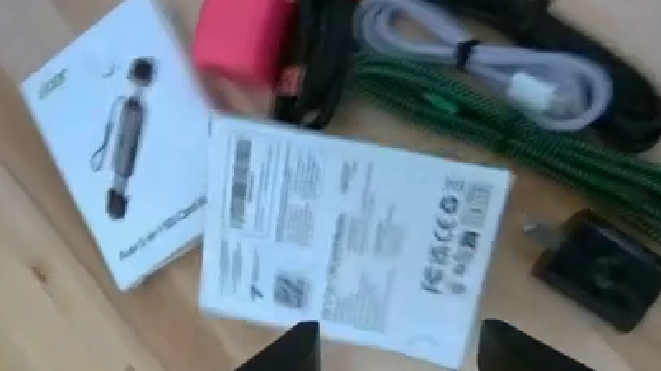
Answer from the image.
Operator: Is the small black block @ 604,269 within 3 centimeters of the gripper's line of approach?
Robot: No.
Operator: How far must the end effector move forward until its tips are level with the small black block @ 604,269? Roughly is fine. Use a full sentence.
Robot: Depth-wise, along the approach, the small black block @ 604,269 lies in front of the fingers by 0.08 meters.
